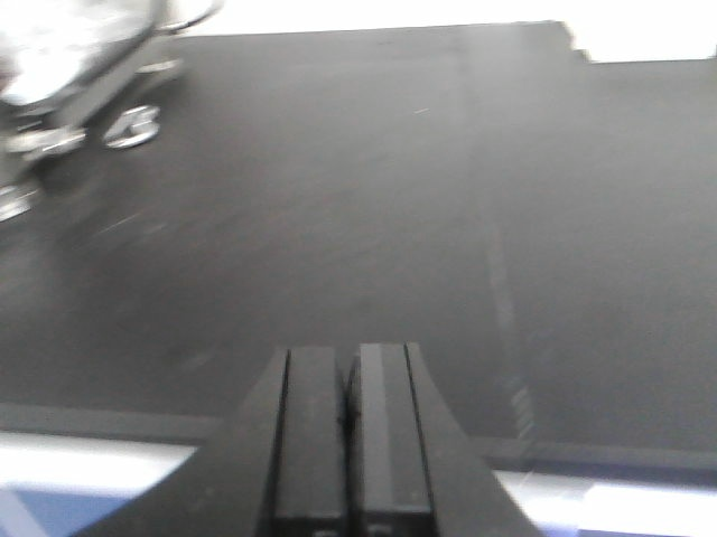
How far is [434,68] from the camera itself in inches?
26.77

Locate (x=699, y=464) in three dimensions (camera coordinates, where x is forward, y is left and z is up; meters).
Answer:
(0.244, -0.155, -0.097)

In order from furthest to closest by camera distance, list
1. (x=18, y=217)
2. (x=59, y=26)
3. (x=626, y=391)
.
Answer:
(x=59, y=26), (x=18, y=217), (x=626, y=391)

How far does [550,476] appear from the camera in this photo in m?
0.245

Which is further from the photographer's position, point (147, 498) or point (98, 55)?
point (98, 55)

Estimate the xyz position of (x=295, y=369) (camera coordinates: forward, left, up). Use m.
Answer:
(0.106, 0.010, -0.024)

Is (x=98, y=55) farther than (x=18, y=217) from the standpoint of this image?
Yes

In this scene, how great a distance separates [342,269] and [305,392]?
27.1 cm

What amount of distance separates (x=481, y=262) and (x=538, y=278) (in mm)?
37

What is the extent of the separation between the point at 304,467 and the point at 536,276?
29.8cm

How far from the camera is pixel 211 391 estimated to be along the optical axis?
29.5cm

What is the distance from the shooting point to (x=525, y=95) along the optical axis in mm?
589

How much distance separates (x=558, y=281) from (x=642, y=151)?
0.655 ft

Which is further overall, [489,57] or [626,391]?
[489,57]

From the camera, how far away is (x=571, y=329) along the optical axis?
0.314 m

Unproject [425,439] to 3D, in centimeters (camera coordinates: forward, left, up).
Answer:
(8.5, -1.2, -3.0)

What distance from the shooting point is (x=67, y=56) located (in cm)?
57.4

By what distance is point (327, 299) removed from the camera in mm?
347

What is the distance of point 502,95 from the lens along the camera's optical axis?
23.37 inches

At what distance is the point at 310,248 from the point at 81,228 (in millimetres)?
188

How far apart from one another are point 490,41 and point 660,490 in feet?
2.097

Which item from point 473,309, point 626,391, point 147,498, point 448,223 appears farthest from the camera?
point 448,223

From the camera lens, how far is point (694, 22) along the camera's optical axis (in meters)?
0.607
